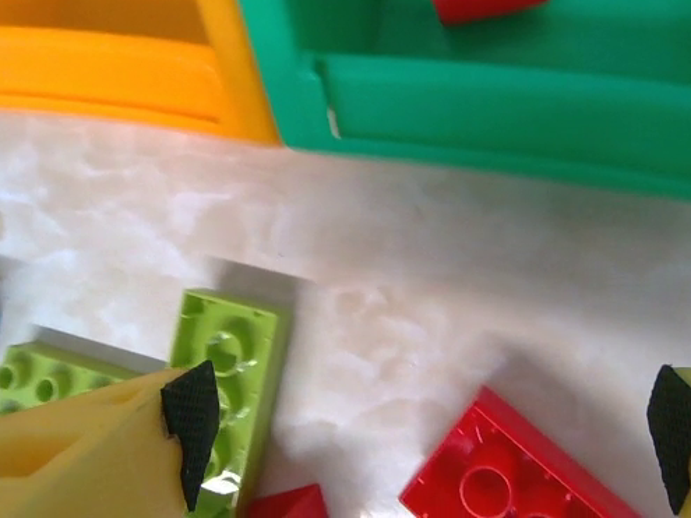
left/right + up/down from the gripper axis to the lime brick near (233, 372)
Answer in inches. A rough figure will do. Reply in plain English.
It's 2 inches to the left and 2 inches down in the gripper's frame.

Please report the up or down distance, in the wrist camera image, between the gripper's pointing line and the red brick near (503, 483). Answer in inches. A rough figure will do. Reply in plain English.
The red brick near (503, 483) is 2 inches down.

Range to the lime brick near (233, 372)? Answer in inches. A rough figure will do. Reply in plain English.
6 inches, roughly.

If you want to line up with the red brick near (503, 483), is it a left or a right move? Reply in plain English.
My answer: right.

